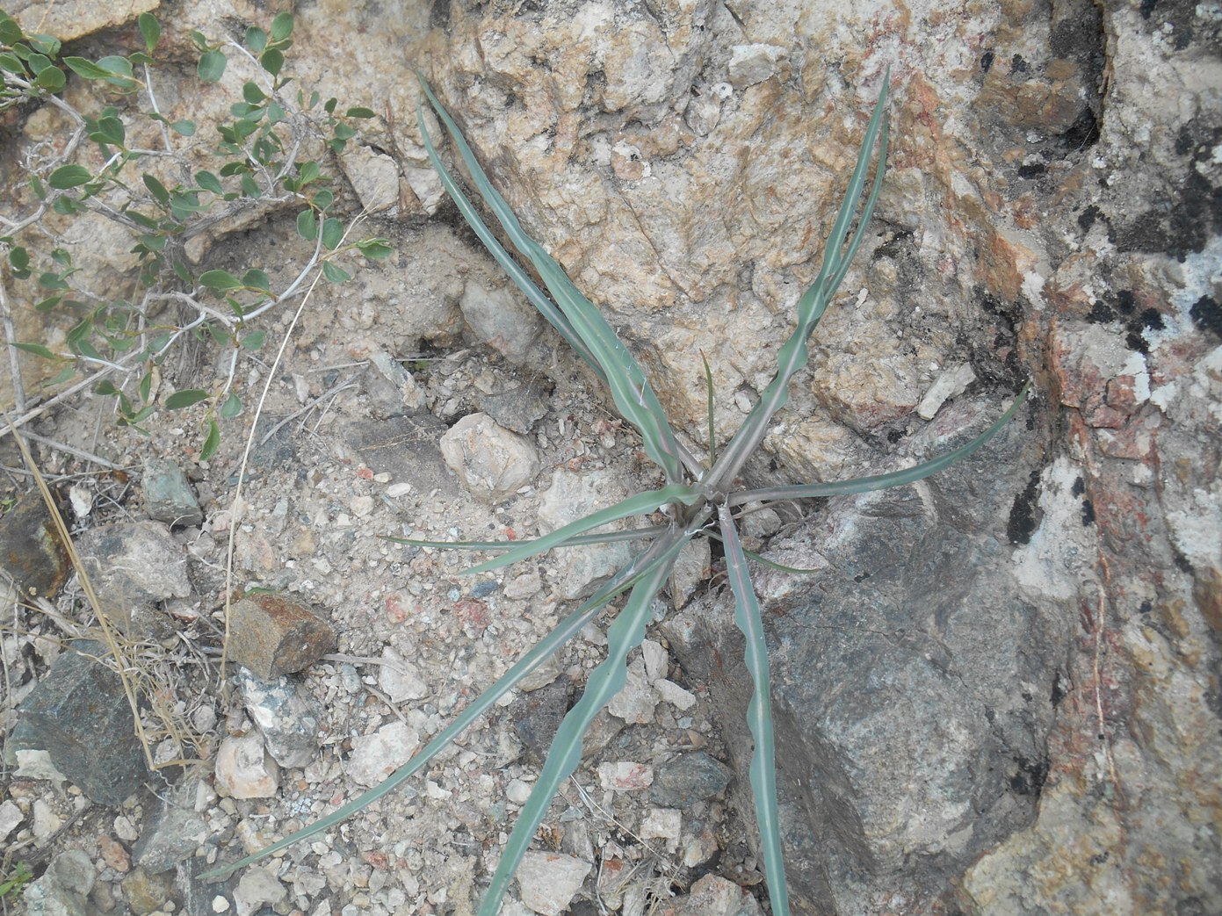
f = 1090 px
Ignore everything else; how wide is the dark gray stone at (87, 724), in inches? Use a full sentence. The width across the dark gray stone at (87, 724) works out to 1.4 in.
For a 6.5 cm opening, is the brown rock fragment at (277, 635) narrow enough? yes
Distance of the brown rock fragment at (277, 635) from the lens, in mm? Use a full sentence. The range from the camera to the brown rock fragment at (277, 635) is 376 mm.
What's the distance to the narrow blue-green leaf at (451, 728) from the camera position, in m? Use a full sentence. From where the picture was taken, the narrow blue-green leaf at (451, 728) is about 0.325 m away.
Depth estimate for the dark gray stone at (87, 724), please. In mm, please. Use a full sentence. Seen from the camera, the dark gray stone at (87, 724) lies at a depth of 378 mm.
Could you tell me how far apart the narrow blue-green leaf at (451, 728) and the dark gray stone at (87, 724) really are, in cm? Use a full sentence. The actual distance between the narrow blue-green leaf at (451, 728) and the dark gray stone at (87, 724) is close to 14.5 cm.
